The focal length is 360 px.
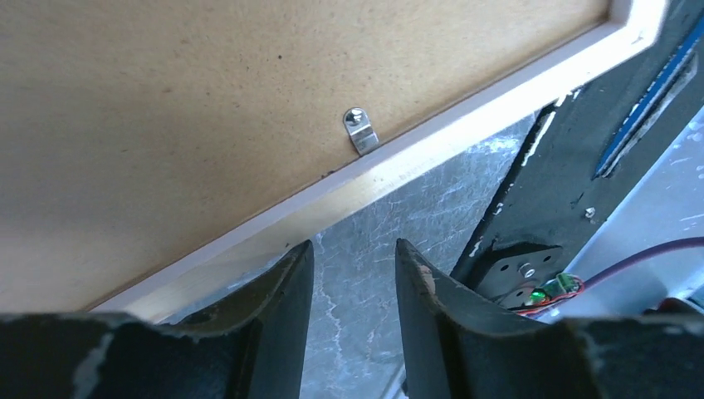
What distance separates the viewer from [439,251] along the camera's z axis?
0.687 feet

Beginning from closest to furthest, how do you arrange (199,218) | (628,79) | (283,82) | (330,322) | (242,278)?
(283,82) → (199,218) → (242,278) → (628,79) → (330,322)

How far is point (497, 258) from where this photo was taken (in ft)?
0.751

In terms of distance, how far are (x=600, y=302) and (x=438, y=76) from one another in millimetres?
415

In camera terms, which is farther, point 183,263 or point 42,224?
point 183,263

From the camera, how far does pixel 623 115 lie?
18.3 centimetres

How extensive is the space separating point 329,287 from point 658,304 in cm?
58.5

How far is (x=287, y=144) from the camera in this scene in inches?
4.41

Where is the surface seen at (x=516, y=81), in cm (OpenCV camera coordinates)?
(5.5, -4.1, 12.4)

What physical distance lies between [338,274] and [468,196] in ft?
0.257

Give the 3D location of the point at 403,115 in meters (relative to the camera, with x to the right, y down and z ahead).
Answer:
(0.016, -0.029, 0.121)

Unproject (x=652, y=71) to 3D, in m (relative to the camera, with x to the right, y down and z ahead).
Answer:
(0.140, -0.061, 0.169)

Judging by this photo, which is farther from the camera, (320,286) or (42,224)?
(320,286)

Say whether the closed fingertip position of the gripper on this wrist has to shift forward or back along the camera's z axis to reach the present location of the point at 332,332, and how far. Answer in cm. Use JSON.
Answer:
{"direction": "forward", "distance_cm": 7.7}

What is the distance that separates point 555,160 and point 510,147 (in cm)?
3.6

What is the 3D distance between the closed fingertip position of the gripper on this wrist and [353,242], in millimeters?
24

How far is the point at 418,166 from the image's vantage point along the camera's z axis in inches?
5.13

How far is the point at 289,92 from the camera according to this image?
10.1 cm

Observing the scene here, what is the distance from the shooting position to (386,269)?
0.201 metres

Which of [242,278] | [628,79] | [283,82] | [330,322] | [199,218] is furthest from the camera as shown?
[330,322]

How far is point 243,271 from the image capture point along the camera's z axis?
0.138 metres

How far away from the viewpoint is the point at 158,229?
0.382 ft

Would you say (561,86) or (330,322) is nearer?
(561,86)

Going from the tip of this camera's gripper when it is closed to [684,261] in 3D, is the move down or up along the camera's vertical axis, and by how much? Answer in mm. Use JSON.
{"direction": "down", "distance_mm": 54}

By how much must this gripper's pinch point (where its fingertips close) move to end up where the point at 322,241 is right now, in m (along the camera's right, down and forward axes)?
(-0.014, 0.000, 0.015)

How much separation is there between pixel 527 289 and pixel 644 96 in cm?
16.0

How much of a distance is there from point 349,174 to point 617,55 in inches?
4.11
